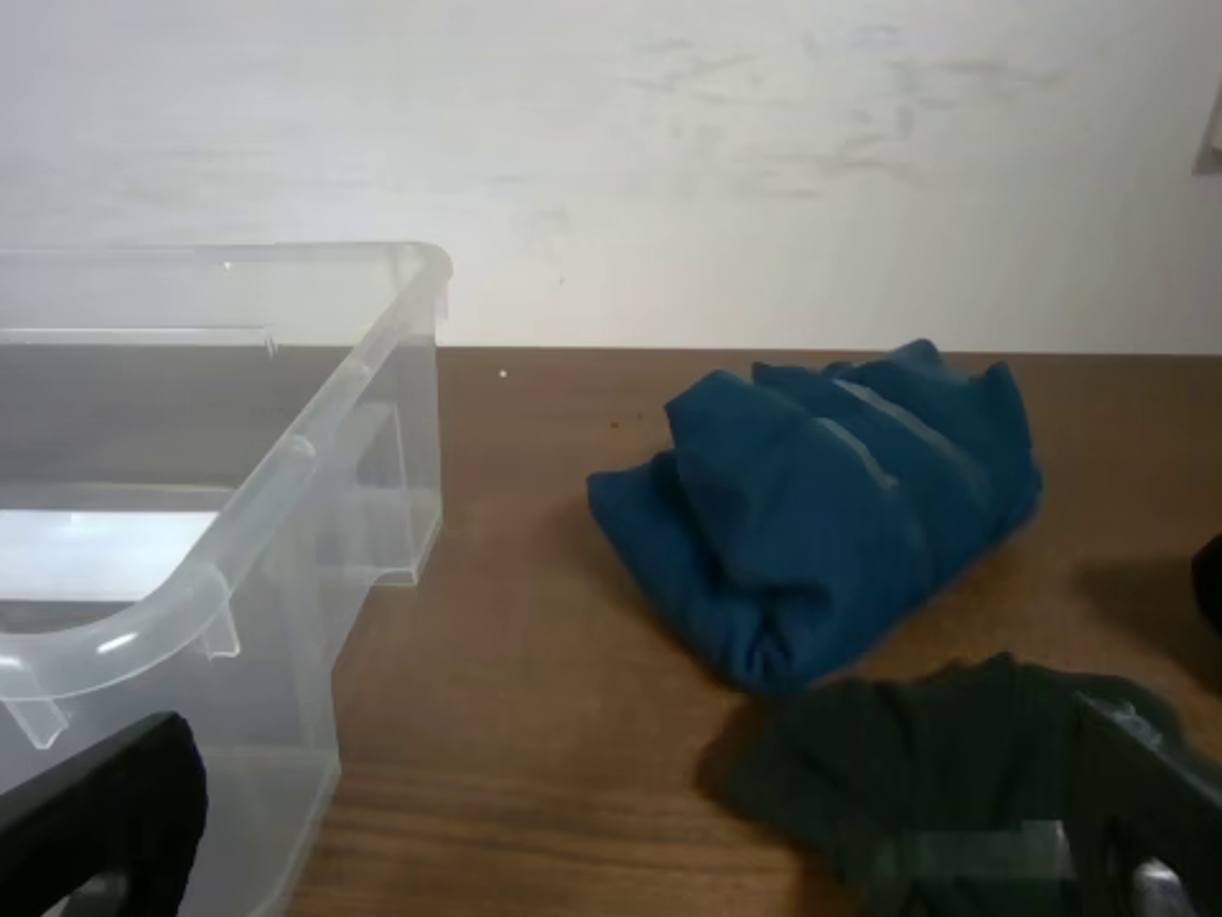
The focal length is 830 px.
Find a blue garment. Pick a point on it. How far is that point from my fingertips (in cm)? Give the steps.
Where the fingertips would meet: pixel (591, 758), depth ≈ 9.5 cm
Blue garment: pixel (846, 475), depth ≈ 30.5 cm
Ahead = object depth - fingertip depth = 30.5 - 9.5 = 21.0 cm
Right of the fingertips ≈ 9.4 cm
Down from the fingertips ≈ -2.8 cm
Total distance = sqrt(ahead^2 + right^2 + down^2) = sqrt(21.0^2 + 9.4^2 + (-2.8)^2) = 23.2 cm
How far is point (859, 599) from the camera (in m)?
0.294
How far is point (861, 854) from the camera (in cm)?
23.9
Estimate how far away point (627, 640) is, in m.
0.350
